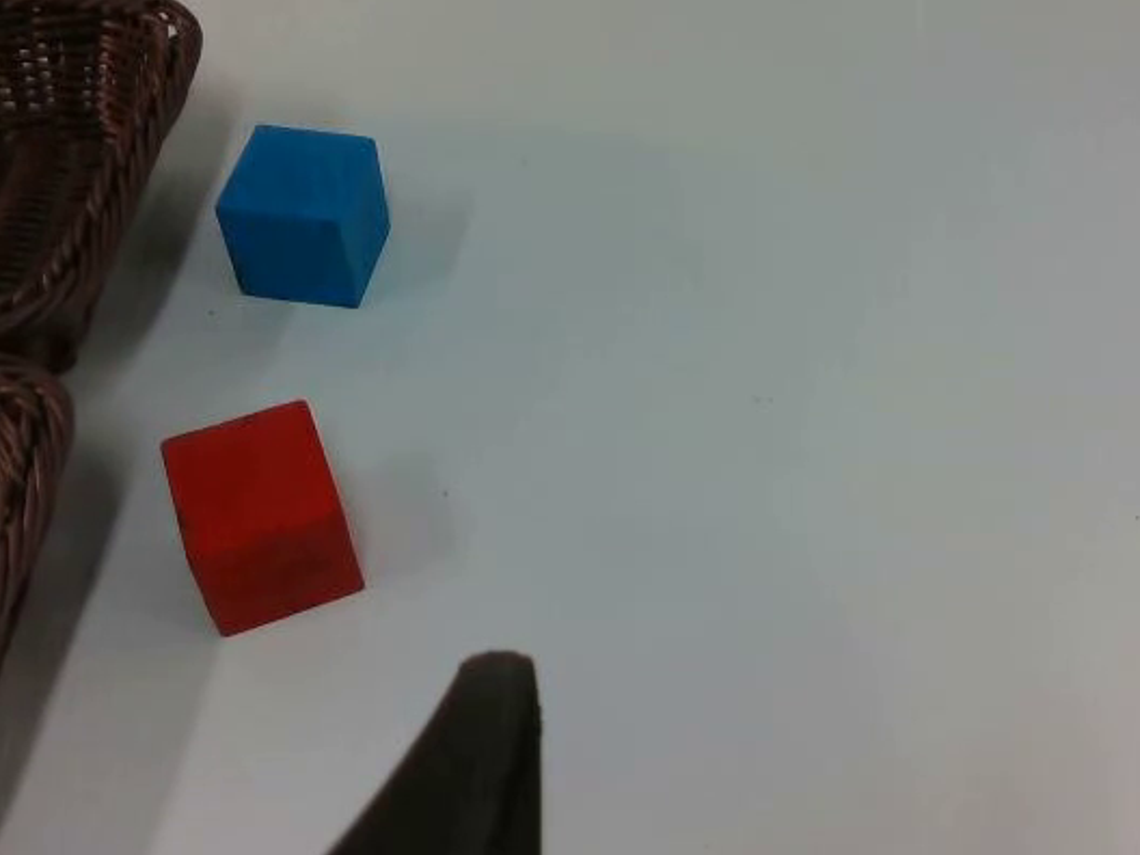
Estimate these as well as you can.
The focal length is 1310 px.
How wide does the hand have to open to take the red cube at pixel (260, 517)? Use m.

About 0.047m.

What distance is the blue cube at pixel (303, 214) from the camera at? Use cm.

Its depth is about 48.9cm.

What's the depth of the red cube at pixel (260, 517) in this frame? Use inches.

15.8in, roughly.

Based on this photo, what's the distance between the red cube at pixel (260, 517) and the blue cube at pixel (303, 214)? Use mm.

136mm or so.

